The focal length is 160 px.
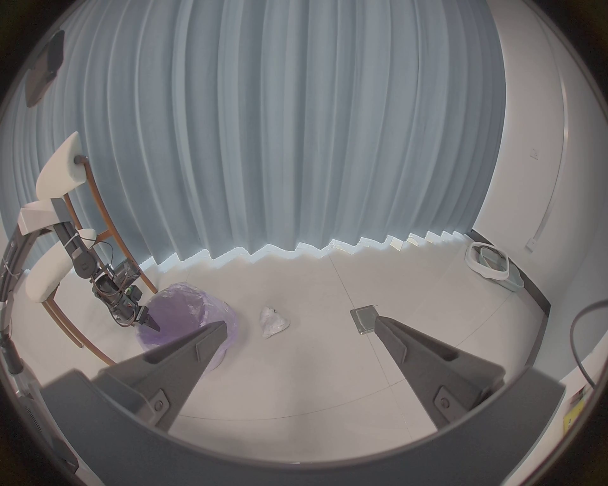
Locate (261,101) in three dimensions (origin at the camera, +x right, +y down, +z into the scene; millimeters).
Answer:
(-174, -590, 533)

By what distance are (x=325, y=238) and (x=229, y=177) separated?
591mm

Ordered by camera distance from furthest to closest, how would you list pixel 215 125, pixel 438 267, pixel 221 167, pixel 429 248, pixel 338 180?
pixel 429 248 → pixel 438 267 → pixel 338 180 → pixel 221 167 → pixel 215 125

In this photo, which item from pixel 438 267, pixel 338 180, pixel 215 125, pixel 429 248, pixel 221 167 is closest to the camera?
pixel 215 125

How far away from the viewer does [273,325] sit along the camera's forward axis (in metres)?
0.536

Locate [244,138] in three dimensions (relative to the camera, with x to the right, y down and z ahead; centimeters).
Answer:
(-23.3, -42.2, 56.2)

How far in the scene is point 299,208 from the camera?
2.685 ft

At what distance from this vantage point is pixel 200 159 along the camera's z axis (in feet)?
1.893

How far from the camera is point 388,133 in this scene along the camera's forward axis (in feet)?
2.122

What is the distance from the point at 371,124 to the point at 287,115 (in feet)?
1.249

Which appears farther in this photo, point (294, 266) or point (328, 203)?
point (294, 266)

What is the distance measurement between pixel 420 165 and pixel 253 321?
1.158m

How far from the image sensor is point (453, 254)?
0.974 meters

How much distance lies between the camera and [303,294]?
0.727m

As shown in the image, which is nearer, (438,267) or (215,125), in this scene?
(215,125)

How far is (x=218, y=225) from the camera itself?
786mm

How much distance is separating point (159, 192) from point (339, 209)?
91.6 centimetres

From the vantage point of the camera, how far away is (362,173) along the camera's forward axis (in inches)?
29.62

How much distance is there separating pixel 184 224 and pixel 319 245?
0.755 metres

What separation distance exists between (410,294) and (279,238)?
29.72 inches

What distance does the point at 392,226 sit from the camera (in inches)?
38.17

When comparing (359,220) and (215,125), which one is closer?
(215,125)

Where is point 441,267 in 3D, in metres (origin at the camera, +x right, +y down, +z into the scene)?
(0.907, 0.149, 0.868)
